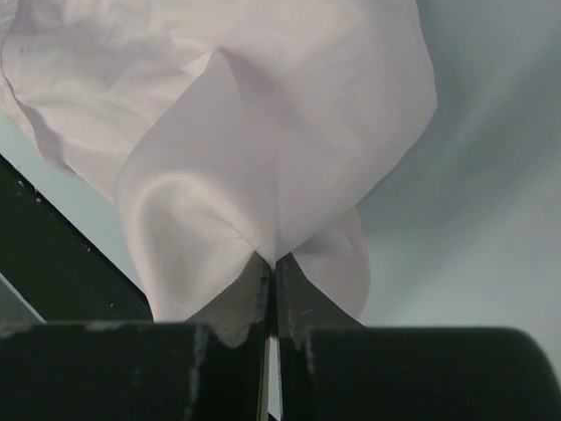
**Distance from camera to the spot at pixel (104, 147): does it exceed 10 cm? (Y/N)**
Y.

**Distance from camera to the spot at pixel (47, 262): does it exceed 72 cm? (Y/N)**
N.

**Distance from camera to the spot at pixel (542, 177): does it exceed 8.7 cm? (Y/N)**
Y.

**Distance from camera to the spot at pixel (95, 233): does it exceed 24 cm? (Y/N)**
Y.

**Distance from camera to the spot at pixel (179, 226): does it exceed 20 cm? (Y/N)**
N.

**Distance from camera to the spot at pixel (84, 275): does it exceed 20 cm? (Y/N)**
Y.

